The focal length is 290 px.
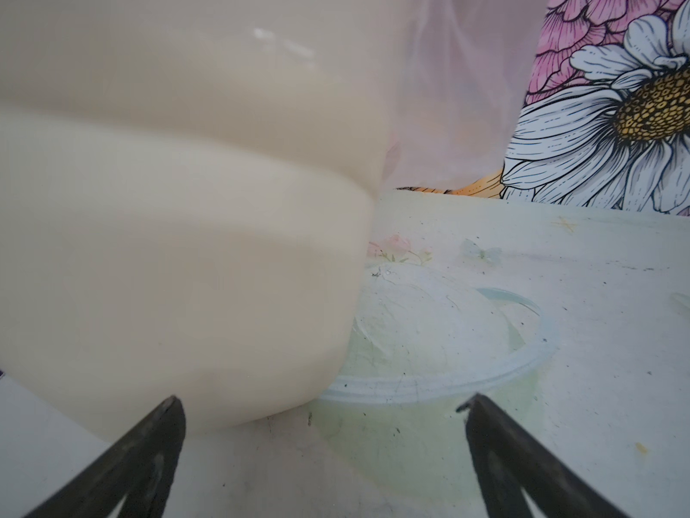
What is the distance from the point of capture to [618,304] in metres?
0.298

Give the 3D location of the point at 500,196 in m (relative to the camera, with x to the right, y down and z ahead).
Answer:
(0.234, -0.090, 0.456)

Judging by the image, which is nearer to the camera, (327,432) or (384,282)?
(327,432)

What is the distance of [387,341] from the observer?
0.248 metres

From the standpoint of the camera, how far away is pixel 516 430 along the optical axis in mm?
80

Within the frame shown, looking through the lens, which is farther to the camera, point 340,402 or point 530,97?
point 530,97

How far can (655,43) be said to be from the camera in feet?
1.095

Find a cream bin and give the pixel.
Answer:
(125, 225)

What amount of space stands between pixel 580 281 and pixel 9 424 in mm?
491

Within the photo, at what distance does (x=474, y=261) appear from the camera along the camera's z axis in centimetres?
33.2

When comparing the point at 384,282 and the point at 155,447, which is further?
the point at 384,282

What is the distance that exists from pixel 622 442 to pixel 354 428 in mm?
176

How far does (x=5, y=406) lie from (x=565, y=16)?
595mm

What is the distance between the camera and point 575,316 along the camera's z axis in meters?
0.284

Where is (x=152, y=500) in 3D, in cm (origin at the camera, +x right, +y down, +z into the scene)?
(-5.3, 6.2, 7.8)

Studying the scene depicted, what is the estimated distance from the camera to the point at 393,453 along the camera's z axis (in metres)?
0.189

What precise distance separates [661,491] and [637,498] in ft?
0.057

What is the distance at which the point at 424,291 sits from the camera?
29.2 cm
